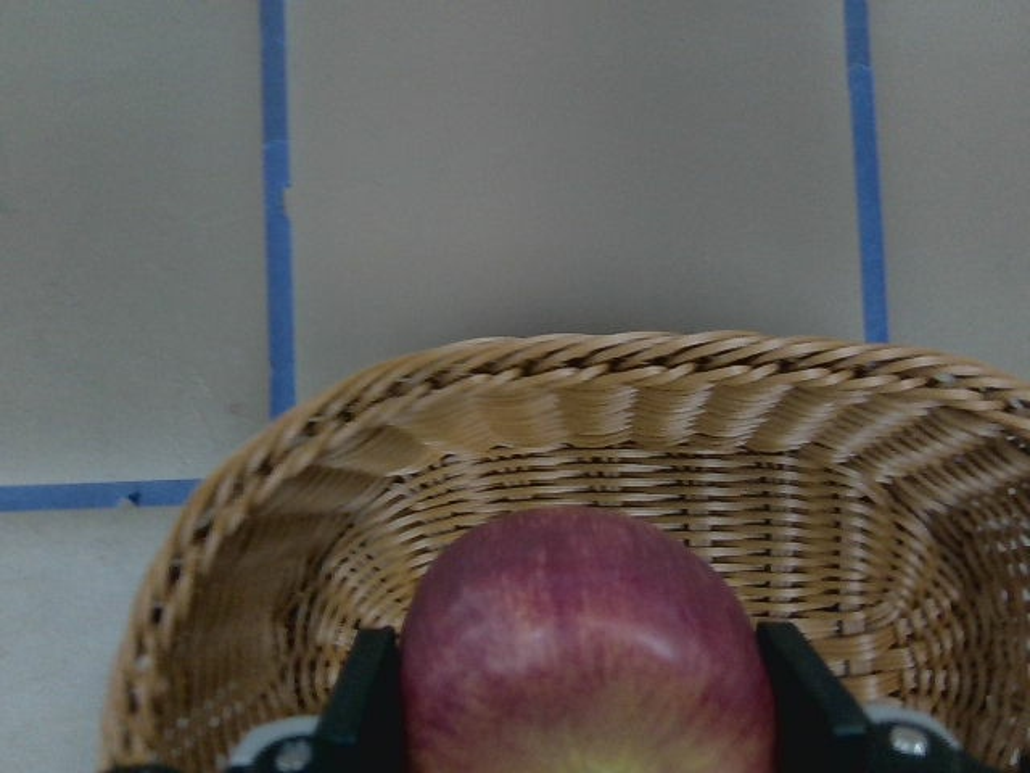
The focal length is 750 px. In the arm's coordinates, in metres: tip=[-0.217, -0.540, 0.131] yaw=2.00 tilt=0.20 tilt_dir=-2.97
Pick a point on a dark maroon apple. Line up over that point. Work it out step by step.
Dark maroon apple: pixel (573, 643)
Spot straight below the gripper: (574, 658)
Error right in the picture ≈ -0.003 m
Error up in the picture ≈ 0.010 m
Picture right, in the arm's axes = (cos(yaw), sin(yaw)) = (cos(2.00), sin(2.00)) = (-0.416, 0.909)
Picture up, in the arm's axes = (-sin(yaw), cos(yaw)) = (-0.909, -0.416)
Move = error right × picture right + error up × picture up = -0.003 × (-0.416, 0.909) + 0.010 × (-0.909, -0.416) = (-0.008, -0.007) m
Goal = tip + move = (-0.217, -0.540) + (-0.008, -0.007) = (-0.225, -0.547) m
Distance to move = √((-0.008)² + (-0.007)²) = 0.011 m
Already lined up (within 0.02 m)? 0.011 < 0.02, so yes
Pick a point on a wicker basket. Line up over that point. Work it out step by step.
Wicker basket: pixel (848, 479)
Spot straight below the gripper: (574, 658)
Error right in the picture ≈ 0.118 m
Error up in the picture ≈ 0.030 m
Picture right, in the arm's axes = (cos(yaw), sin(yaw)) = (cos(2.00), sin(2.00)) = (-0.416, 0.909)
Picture up, in the arm's axes = (-sin(yaw), cos(yaw)) = (-0.909, -0.416)
Move = error right × picture right + error up × picture up = 0.118 × (-0.416, 0.909) + 0.030 × (-0.909, -0.416) = (-0.076, 0.095) m
Goal = tip + move = (-0.217, -0.540) + (-0.076, 0.095) = (-0.293, -0.445) m
Distance to move = √((-0.076)² + 0.095²) = 0.122 m
Already lined up (within 0.02 m)? 0.122 ≥ 0.02, so no
